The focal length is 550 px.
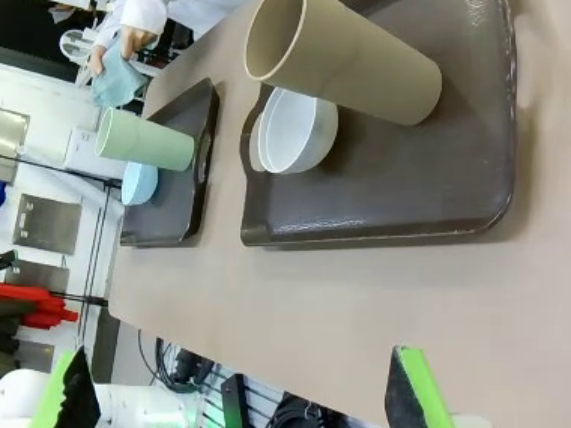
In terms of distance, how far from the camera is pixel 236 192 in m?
0.767

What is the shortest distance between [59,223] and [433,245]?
415.9 centimetres

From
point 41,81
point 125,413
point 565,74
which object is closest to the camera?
point 565,74

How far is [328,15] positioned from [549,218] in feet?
0.700

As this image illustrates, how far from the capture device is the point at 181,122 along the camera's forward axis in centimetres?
100.5

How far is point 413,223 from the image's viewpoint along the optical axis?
46.5 centimetres

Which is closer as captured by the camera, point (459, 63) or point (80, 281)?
point (459, 63)

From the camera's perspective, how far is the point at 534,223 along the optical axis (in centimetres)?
36.6

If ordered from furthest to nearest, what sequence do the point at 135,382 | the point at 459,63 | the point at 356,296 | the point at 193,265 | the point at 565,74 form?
1. the point at 135,382
2. the point at 193,265
3. the point at 356,296
4. the point at 459,63
5. the point at 565,74

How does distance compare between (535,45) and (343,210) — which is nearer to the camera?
(535,45)

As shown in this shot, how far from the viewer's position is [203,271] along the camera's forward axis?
80.8 cm

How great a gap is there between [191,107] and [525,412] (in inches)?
31.41

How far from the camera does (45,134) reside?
4021 mm

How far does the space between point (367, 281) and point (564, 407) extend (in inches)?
9.07

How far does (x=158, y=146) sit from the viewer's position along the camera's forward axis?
88.8 cm

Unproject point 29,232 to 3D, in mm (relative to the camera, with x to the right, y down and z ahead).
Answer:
(-2017, 148, 3976)

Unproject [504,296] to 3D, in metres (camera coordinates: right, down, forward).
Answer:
(0.161, 0.060, 0.376)

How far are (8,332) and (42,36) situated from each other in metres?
2.415

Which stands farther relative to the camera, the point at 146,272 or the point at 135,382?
the point at 135,382

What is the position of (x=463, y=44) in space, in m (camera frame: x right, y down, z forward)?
(0.159, -0.148, 0.449)

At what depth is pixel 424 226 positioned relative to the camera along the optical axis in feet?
1.482

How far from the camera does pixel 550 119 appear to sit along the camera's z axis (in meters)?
0.366

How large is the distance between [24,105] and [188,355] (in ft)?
11.741
